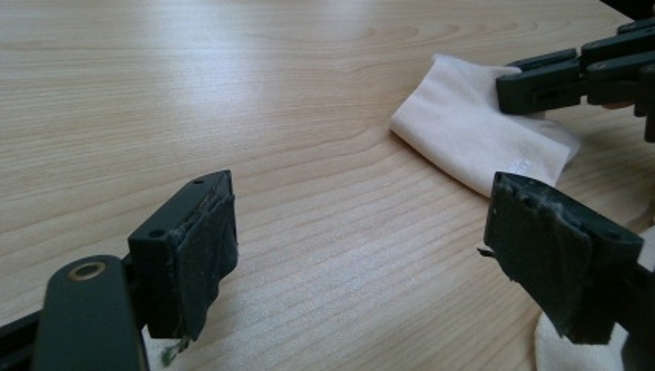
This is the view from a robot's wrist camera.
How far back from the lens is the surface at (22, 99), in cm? 13.4 centimeters
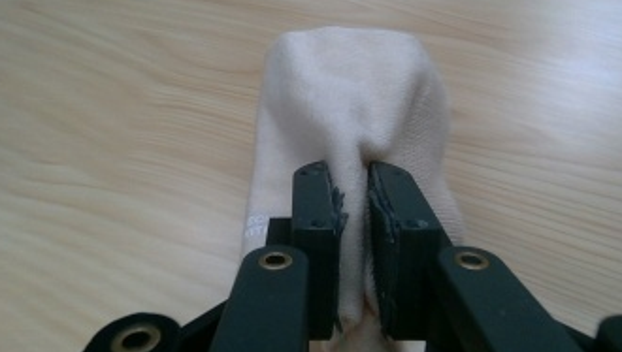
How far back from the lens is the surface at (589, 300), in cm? 12.5 centimeters
